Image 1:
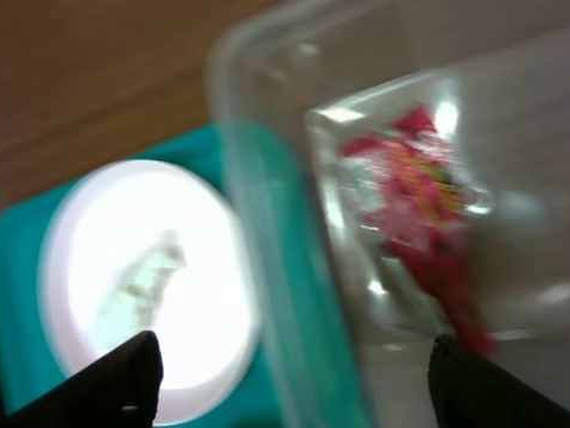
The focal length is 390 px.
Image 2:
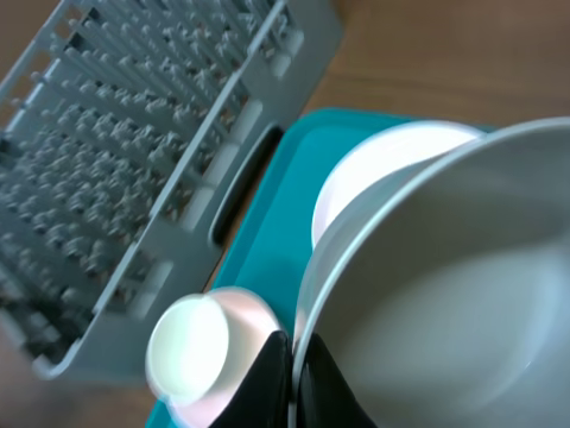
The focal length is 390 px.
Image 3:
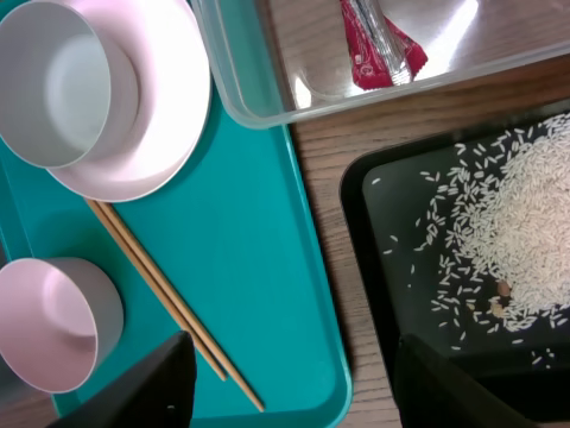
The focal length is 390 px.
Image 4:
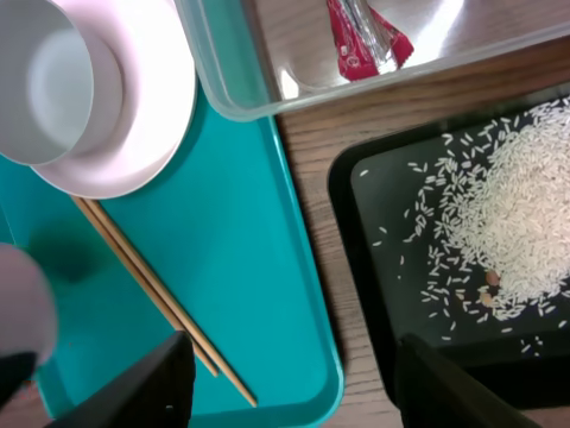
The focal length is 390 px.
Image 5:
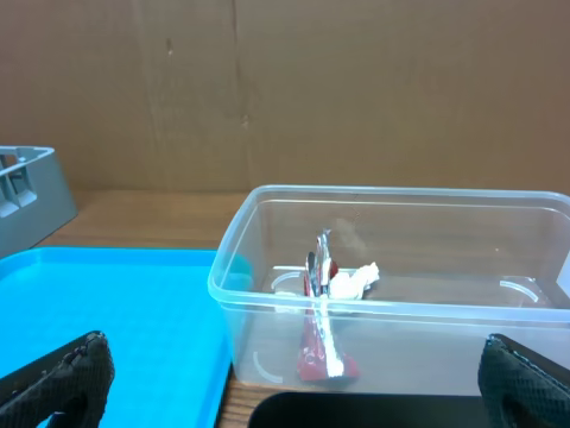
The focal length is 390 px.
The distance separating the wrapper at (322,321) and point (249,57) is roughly 16.7 inches.
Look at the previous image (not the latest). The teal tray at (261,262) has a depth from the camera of 12.1 inches.
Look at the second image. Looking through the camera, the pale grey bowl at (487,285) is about 5.0 inches away.
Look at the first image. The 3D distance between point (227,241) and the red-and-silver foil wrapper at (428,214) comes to 5.1 inches.
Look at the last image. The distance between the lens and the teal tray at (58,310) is 15.3 inches.
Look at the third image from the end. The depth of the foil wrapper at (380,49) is 9.2 inches.
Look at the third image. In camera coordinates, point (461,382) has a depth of 2.7 inches.
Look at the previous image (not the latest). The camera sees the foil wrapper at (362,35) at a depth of 9.2 inches.
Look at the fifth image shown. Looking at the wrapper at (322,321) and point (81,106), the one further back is point (81,106).
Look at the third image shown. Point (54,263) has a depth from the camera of 12.6 inches.
